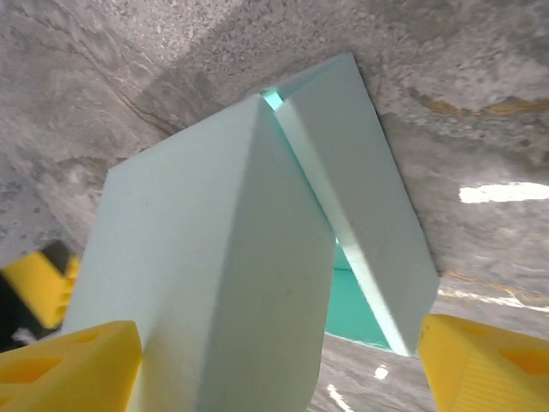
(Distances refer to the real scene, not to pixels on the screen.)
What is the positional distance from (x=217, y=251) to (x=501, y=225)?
96 millimetres

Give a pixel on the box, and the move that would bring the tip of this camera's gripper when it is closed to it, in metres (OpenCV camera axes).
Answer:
(214, 257), offset (-0.017, -0.022, -0.007)

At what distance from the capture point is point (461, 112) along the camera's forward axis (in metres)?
0.100

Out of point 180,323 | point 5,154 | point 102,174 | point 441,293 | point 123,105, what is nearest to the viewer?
point 180,323

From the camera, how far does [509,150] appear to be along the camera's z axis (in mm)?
99

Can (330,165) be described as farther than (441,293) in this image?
No

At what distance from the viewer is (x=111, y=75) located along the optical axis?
0.699 ft

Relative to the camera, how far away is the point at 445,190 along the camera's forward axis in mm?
119

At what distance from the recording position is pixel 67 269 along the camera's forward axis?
23.1 cm

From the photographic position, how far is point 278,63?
0.131 m

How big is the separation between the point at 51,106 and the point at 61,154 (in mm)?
83

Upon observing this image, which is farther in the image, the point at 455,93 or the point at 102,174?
the point at 102,174

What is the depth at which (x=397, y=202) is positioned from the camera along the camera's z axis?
0.401 ft

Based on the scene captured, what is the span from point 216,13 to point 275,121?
0.072 m

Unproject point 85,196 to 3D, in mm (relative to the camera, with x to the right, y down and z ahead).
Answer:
(-241, -12, 421)

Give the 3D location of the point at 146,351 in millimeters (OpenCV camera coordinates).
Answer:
(-38, 42, 97)

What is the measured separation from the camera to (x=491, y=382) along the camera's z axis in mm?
64

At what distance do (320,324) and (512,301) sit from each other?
8.1 centimetres
